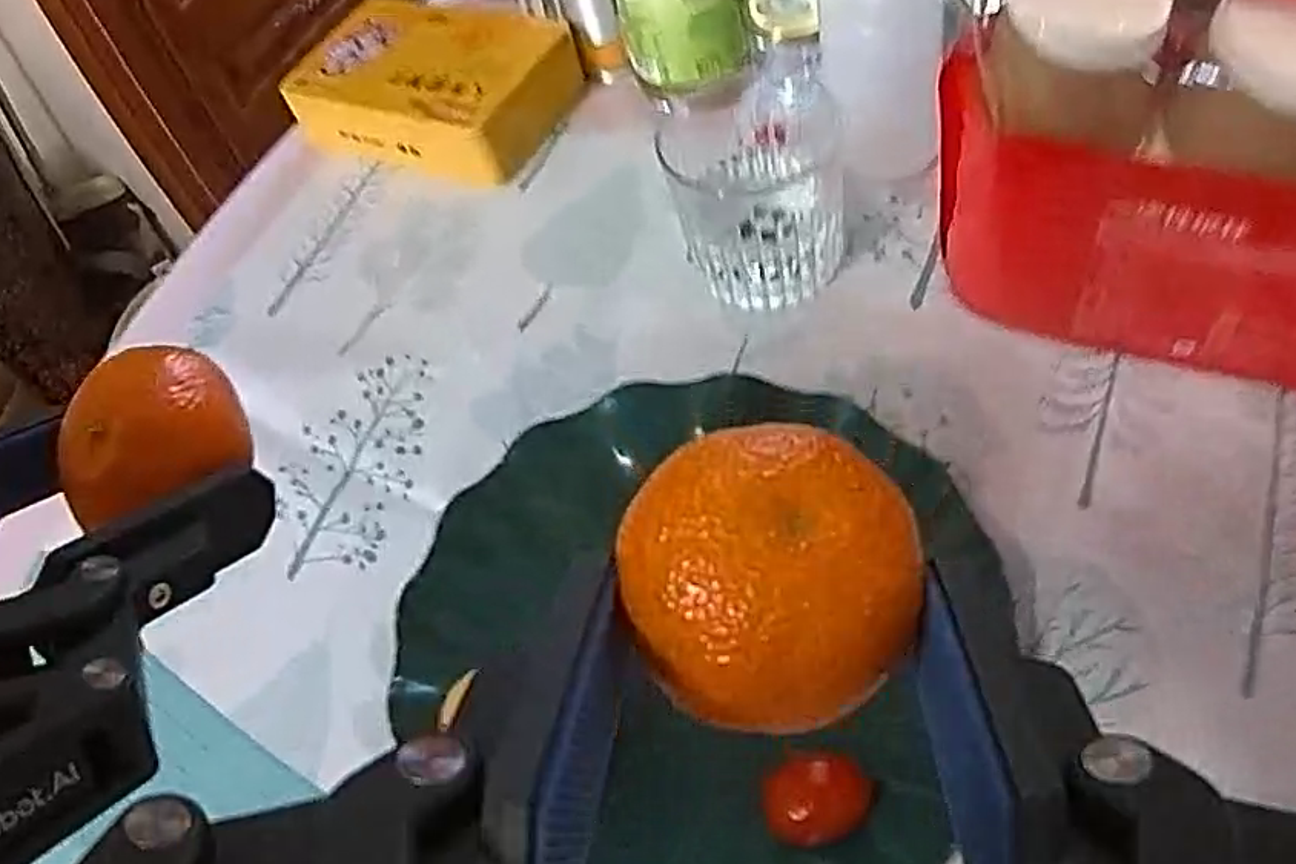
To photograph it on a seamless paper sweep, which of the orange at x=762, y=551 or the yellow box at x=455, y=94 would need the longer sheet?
the yellow box
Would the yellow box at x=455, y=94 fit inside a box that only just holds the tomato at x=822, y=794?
no
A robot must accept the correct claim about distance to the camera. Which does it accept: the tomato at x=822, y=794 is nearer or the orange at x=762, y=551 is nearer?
the orange is nearer
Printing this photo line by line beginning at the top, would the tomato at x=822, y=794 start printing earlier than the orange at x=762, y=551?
no
